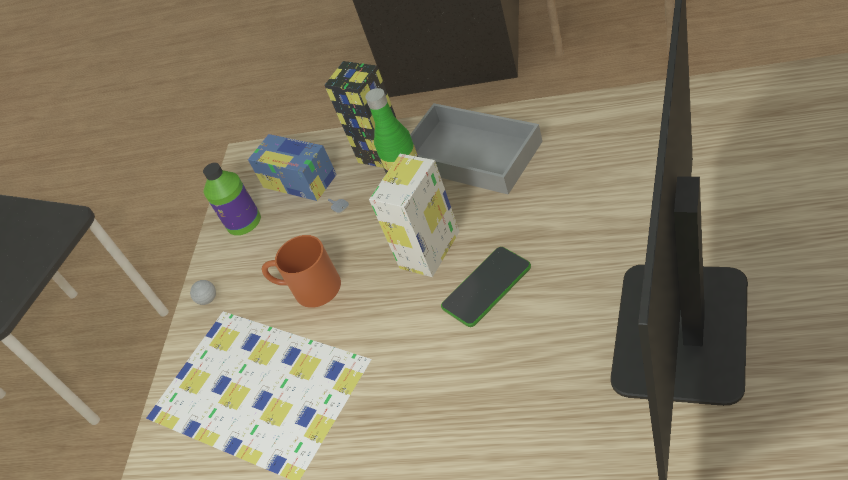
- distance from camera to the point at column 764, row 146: 1.38 meters.
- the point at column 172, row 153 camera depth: 3.21 meters.
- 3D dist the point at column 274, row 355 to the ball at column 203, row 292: 0.18 meters.
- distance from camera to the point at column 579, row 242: 1.35 meters.
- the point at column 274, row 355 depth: 1.36 meters.
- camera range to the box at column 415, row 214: 1.29 meters.
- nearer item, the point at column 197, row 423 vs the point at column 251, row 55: The point at column 197, row 423.
